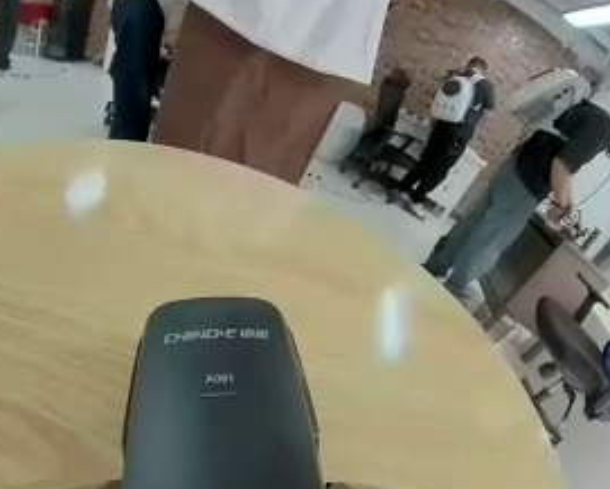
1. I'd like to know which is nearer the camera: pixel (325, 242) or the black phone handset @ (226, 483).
The black phone handset @ (226, 483), by the look of it.
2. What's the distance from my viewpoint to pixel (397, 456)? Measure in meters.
Pixel (397, 456) sits about 0.168 meters away.
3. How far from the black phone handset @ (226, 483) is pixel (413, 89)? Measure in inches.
Around 163.8 inches, point to point.
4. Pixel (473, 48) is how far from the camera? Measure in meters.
Its depth is about 3.433 meters.
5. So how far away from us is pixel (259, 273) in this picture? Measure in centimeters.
Somewhere near 24.7 centimeters.
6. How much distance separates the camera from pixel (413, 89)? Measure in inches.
That's 144.6 inches.
